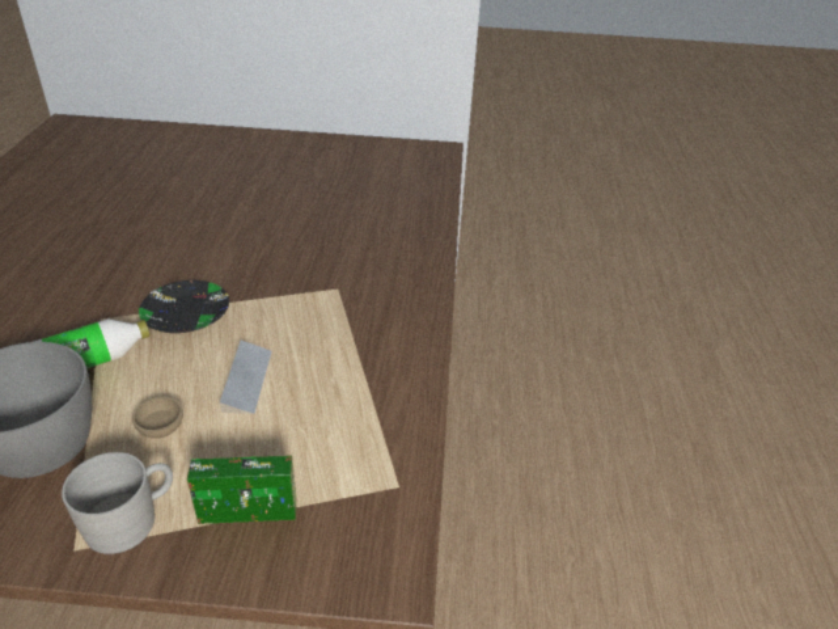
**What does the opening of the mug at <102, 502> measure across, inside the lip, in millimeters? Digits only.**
91

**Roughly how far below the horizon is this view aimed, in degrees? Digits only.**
38

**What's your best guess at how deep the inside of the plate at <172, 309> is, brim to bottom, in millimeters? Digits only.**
14

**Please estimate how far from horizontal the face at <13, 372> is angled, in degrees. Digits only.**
82

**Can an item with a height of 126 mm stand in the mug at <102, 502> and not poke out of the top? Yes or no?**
No.

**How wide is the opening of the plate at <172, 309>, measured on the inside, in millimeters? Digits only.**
147

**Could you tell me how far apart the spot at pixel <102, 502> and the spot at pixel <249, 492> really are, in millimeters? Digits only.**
210

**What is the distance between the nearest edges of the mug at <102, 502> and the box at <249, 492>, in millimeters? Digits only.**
36

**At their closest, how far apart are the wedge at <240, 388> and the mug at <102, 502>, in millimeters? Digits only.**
156

